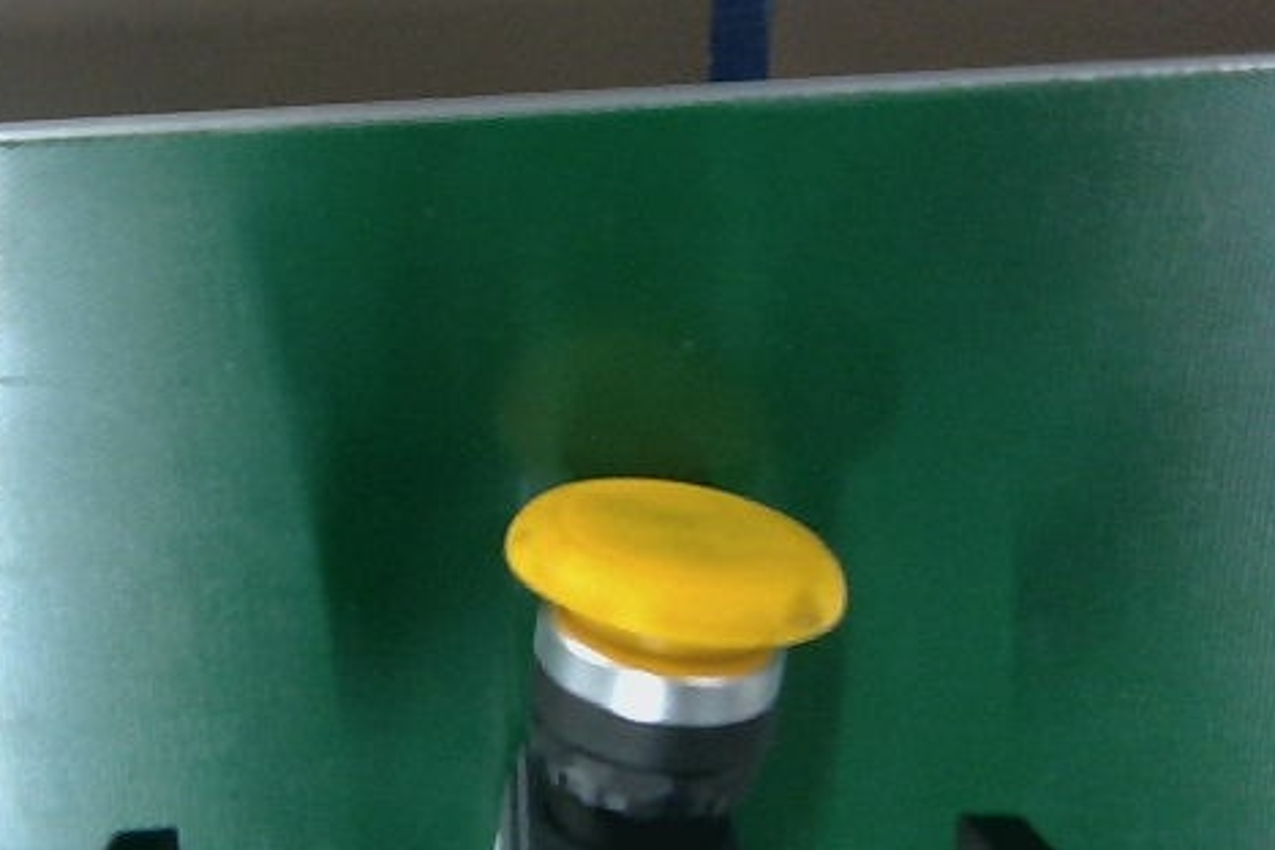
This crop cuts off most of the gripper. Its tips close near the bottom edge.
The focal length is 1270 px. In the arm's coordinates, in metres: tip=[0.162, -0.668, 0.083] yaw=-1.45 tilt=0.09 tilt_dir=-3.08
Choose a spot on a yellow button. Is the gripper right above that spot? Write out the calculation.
Yellow button: pixel (668, 576)
Going straight down, the gripper lands at: (559, 848)
Offset right in the picture ≈ 0.014 m
Offset up in the picture ≈ 0.039 m
Picture right, in the arm's axes = (cos(yaw), sin(yaw)) = (cos(-1.45), sin(-1.45)) = (0.121, -0.993)
Picture up, in the arm's axes = (-sin(yaw), cos(yaw)) = (0.993, 0.121)
Move = offset right × picture right + offset up × picture up = 0.014 × (0.121, -0.993) + 0.039 × (0.993, 0.121) = (0.040, -0.009) m
Goal = tip + move = (0.162, -0.668) + (0.040, -0.009) = (0.202, -0.677) m
Distance to move = √(0.040² + (-0.009)²) = 0.041 m
Lined up (within 0.02 m)? 0.041 ≥ 0.02, so no
